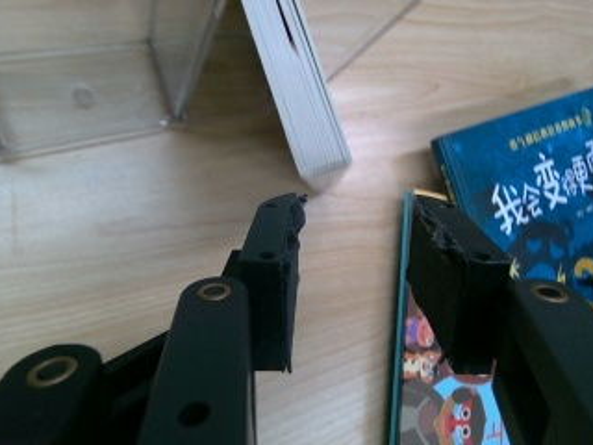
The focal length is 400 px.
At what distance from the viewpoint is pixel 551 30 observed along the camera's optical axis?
0.358 metres

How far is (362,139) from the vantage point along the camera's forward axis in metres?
0.264

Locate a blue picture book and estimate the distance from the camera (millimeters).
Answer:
(562, 195), 295 millimeters

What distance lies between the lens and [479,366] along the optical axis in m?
0.080

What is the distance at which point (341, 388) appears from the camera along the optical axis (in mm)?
239

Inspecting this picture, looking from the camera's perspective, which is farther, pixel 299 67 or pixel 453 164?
pixel 453 164

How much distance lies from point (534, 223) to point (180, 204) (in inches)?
9.49

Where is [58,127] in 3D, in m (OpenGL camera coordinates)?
(-0.114, 0.046, -0.197)

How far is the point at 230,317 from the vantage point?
68mm

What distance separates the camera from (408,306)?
0.792ft

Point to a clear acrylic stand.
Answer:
(41, 91)

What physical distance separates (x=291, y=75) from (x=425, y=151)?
19.2cm

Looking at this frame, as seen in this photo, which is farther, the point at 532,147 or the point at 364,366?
the point at 532,147

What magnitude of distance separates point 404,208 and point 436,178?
47mm

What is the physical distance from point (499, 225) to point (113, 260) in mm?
237

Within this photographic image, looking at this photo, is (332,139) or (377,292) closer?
(332,139)

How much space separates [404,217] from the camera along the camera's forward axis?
25.5 cm

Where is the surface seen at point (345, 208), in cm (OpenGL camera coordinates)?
(3.1, 0.9, -25.3)

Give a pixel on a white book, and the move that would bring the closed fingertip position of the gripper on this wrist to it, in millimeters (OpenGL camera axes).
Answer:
(297, 91), offset (-15, 39, -5)

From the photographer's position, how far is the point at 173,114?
219 mm
